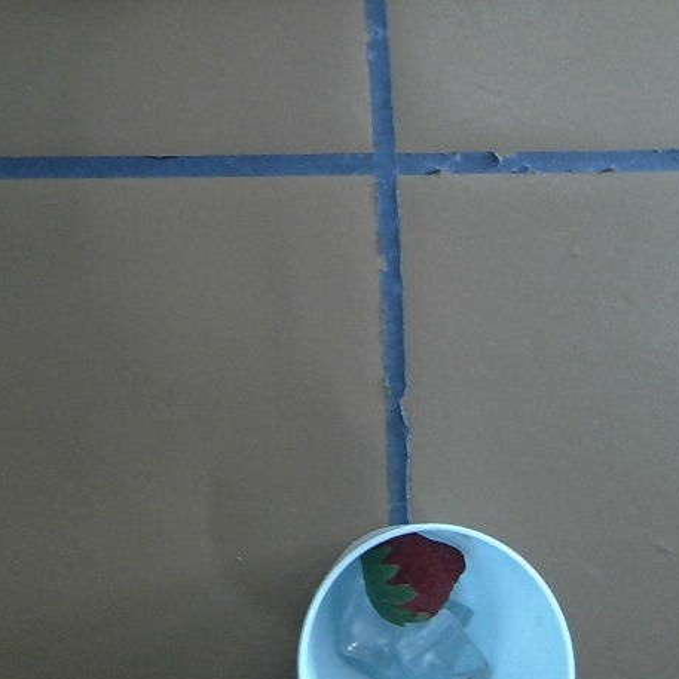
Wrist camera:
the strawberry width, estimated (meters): 0.038
